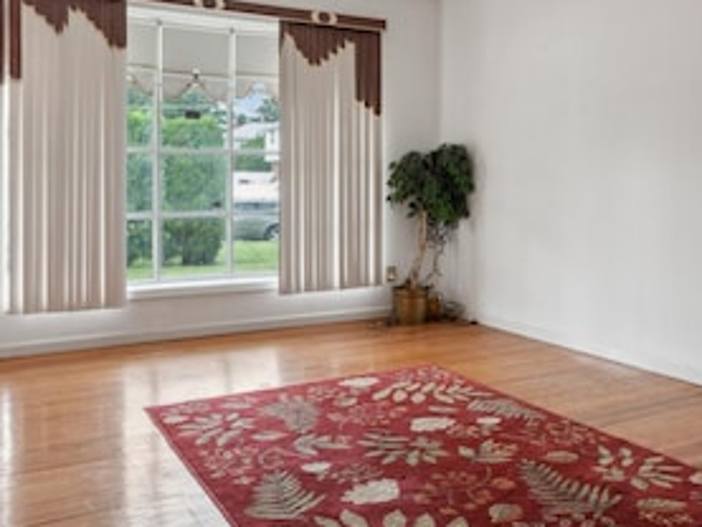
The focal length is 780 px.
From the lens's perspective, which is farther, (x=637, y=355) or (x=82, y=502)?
(x=637, y=355)

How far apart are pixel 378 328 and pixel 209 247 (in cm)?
137

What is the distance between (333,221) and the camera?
592cm

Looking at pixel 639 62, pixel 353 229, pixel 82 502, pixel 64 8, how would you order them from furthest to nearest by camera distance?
pixel 353 229, pixel 64 8, pixel 639 62, pixel 82 502

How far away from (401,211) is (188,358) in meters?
2.04

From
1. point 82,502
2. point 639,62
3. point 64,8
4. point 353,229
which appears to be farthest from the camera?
point 353,229

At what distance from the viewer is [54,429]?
12.3 feet

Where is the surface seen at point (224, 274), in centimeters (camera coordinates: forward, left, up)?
(594, 89, -6)

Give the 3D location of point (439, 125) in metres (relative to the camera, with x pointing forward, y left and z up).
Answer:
(6.26, -0.74, 1.14)

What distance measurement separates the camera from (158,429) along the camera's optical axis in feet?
12.1

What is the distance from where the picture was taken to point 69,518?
2.80m

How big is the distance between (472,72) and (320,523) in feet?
13.3

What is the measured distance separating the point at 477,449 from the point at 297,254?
9.43 ft

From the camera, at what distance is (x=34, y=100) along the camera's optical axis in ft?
16.6

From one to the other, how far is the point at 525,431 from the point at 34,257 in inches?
128

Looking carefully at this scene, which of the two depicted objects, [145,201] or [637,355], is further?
[145,201]

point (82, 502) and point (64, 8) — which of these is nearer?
point (82, 502)

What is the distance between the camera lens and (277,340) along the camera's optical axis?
548 cm

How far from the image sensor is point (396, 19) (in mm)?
6015

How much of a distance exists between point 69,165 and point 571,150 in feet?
10.4

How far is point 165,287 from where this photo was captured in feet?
18.6

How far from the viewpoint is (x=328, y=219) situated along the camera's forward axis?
19.3ft

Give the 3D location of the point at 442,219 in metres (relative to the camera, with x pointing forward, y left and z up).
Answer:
(5.88, -0.71, 0.35)
